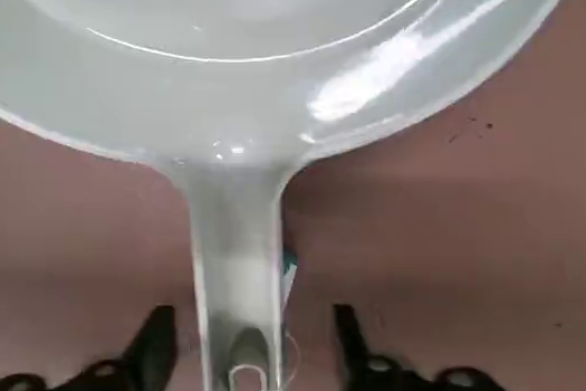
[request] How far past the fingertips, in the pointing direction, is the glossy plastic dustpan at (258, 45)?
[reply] About 3.5 centimeters, forward only.
